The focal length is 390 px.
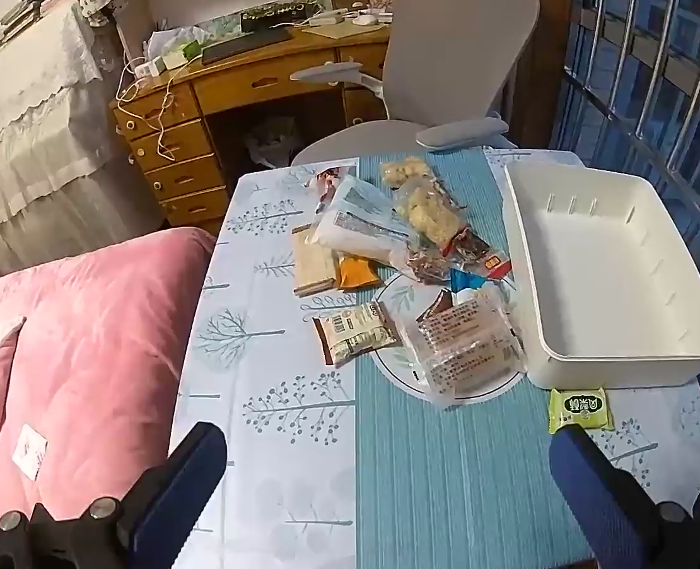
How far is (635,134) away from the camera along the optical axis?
59.3 centimetres

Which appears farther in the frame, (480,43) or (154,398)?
(480,43)

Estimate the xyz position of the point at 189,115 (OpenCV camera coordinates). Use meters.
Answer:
(-0.578, -0.608, 1.212)

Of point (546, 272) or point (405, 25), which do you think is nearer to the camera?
point (546, 272)

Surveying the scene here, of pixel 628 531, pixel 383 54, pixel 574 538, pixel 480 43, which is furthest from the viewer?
pixel 383 54

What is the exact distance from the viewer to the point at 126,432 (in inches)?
22.00

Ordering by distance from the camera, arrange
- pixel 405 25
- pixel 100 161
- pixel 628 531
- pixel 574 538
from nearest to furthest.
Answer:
pixel 628 531, pixel 574 538, pixel 405 25, pixel 100 161

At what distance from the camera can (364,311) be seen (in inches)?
18.10

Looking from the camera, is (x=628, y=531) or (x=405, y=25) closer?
(x=628, y=531)

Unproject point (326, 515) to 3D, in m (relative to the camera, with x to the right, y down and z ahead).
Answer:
(-0.027, 0.223, 0.331)

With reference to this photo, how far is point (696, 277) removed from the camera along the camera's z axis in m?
0.340

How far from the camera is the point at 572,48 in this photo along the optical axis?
0.755 m

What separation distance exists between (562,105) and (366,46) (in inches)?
24.20

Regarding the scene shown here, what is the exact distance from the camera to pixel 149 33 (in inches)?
50.15

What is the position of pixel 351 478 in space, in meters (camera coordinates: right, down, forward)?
(-0.001, 0.191, 0.352)

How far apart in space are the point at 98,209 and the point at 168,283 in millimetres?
933

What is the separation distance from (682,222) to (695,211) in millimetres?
52

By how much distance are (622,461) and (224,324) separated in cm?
51.3

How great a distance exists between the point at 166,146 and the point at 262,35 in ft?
1.793

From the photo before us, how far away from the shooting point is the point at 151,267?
0.771 m

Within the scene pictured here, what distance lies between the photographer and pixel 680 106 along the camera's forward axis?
0.446 metres

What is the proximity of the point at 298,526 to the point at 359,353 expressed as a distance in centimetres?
20.5

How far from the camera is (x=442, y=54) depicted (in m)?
0.865
